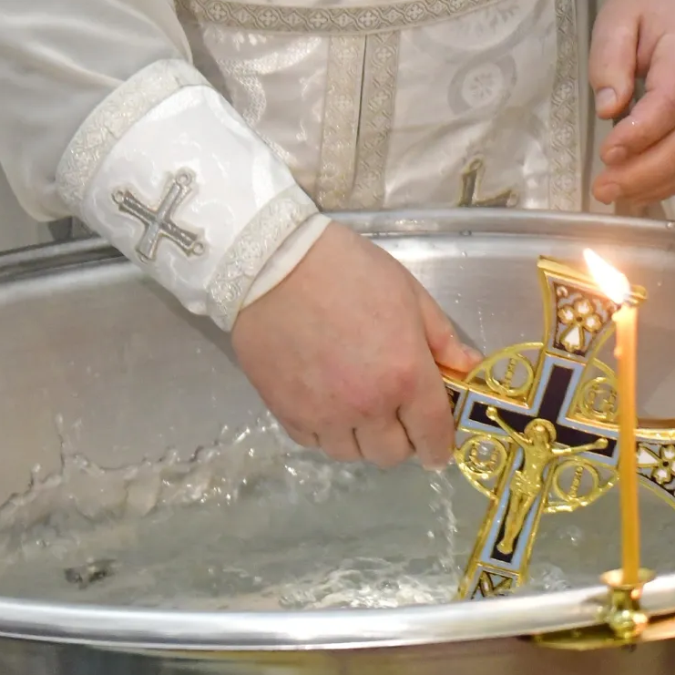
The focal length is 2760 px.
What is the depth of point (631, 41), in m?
1.55
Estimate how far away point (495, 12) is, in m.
1.62
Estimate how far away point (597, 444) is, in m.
1.31
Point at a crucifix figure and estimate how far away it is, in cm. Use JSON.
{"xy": [557, 434], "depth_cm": 131.9}
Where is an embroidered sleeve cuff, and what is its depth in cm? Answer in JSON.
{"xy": [181, 187], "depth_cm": 139.3}
